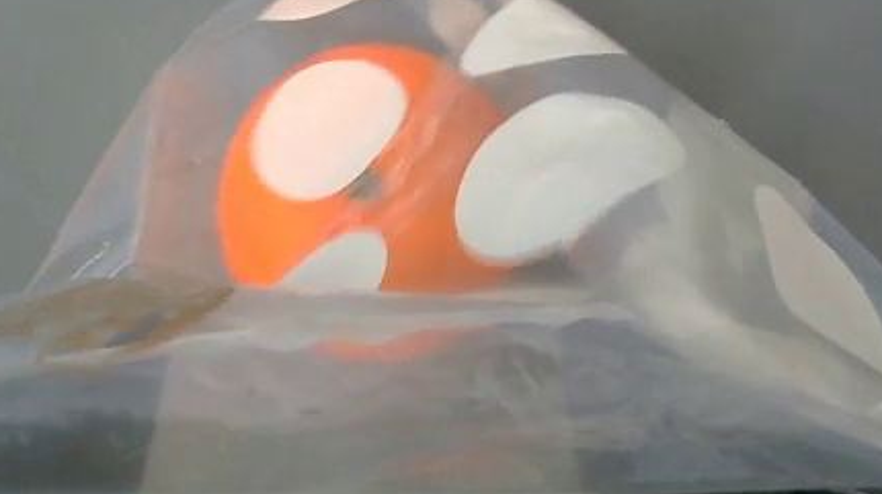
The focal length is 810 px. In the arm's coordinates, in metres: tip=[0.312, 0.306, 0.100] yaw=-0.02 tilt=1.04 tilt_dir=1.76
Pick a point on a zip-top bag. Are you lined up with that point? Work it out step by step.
Zip-top bag: pixel (792, 306)
Where the gripper would land if it went straight down: (461, 317)
Error right in the image ≈ 0.084 m
Error up in the image ≈ 0.003 m
Image right, in the arm's axes = (cos(yaw), sin(yaw)) = (cos(-0.02), sin(-0.02)) = (1.000, -0.020)
Image up, in the arm's axes = (-sin(yaw), cos(yaw)) = (0.020, 1.000)
Move = error right × image right + error up × image up = 0.084 × (1.000, -0.020) + 0.003 × (0.020, 1.000) = (0.084, 0.001) m
Goal = tip + move = (0.312, 0.306) + (0.084, 0.001) = (0.396, 0.307) m
Distance to move = √(0.084² + 0.001²) = 0.084 m
Lined up (within 0.02 m)? 0.084 ≥ 0.02, so no
